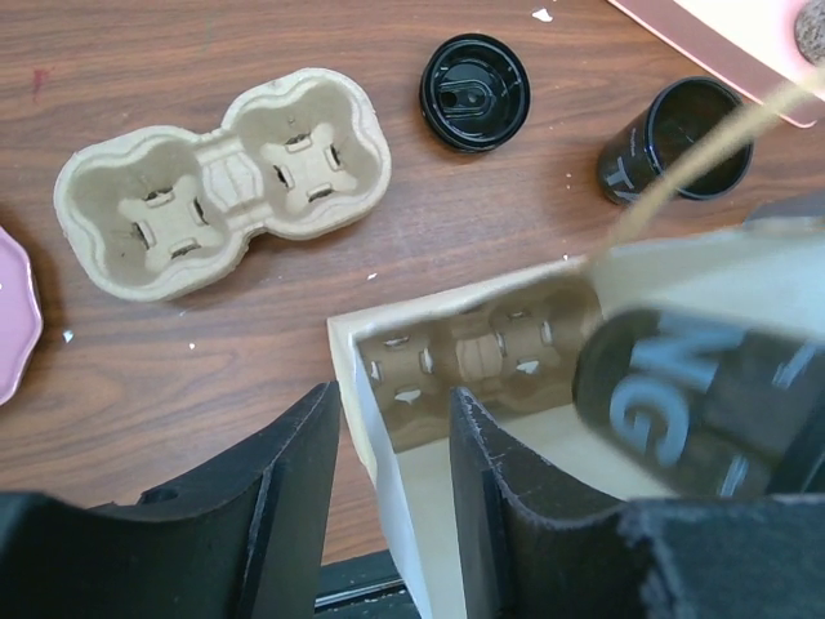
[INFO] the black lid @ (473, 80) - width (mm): 89
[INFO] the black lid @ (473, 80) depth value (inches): 16.1
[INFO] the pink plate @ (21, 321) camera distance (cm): 35.0
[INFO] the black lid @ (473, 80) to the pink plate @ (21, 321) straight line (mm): 384
